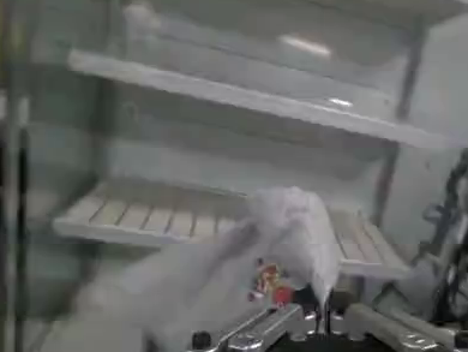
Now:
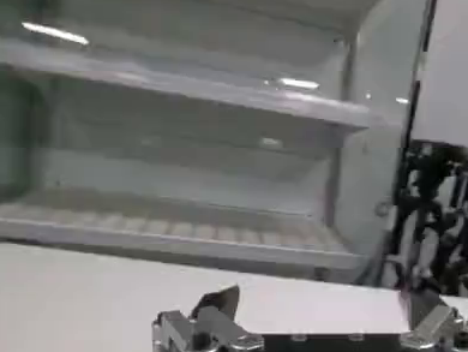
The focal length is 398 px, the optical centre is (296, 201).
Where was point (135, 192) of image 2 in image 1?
[195, 183]
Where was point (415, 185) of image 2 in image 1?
[466, 196]
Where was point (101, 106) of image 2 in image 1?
[167, 98]
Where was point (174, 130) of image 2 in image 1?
[236, 125]
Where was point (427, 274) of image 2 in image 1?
out of view
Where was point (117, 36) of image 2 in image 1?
[184, 26]
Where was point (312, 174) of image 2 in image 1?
[364, 175]
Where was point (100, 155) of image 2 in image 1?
[163, 146]
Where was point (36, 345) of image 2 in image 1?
out of view
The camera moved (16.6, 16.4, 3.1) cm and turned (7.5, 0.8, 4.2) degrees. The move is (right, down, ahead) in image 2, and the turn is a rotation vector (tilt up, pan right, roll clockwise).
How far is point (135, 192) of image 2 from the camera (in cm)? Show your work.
Same point in image 1: (195, 183)
Lens distortion: small
Without the rotation = (195, 183) rotated by (-7.5, -0.8, -4.2) degrees = (190, 243)
Disparity in x = 190 - 135 = 55 px
Pixels from centre = 190 - 296 = -106 px
Depth = (focal length × move right - pixels from centre × move ahead) / disparity = (398 × 16.6 - (-106) × 3.1) / 55 = (6606.8 - (-328.6)) / 55 = 6935.4 / 55 = 126.1 cm
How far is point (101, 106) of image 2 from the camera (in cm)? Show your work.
Same point in image 1: (167, 98)
Lens distortion: small
Without the rotation = (167, 98) rotated by (-7.5, -0.8, -4.2) degrees = (159, 161)
Disparity in x = 159 - 101 = 58 px
Pixels from centre = 159 - 296 = -137 px
Depth = (focal length × move right - pixels from centre × move ahead) / disparity = (398 × 16.6 - (-137) × 3.1) / 58 = (6606.8 - (-424.7)) / 58 = 7031.5 / 58 = 121.2 cm
